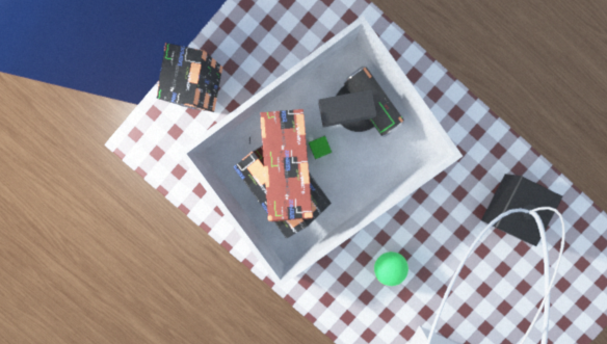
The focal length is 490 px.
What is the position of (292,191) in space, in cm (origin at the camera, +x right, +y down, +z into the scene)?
(-1.8, 3.3, 82.4)

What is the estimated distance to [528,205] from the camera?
88.6 cm

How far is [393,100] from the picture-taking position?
968 mm

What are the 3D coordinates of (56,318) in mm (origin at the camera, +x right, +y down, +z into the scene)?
(-930, 552, 1851)

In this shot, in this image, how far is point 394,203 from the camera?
0.861m

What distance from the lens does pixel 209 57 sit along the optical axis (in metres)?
0.856

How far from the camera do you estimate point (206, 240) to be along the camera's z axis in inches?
71.72

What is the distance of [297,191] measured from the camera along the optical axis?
0.824 metres

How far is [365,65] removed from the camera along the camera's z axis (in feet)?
3.169

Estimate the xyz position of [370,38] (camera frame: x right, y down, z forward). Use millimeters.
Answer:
(118, -234, 862)

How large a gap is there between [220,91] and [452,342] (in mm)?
689

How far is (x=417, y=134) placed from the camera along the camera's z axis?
0.970 m

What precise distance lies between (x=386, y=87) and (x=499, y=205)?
1.032 ft

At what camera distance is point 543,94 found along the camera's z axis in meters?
1.764
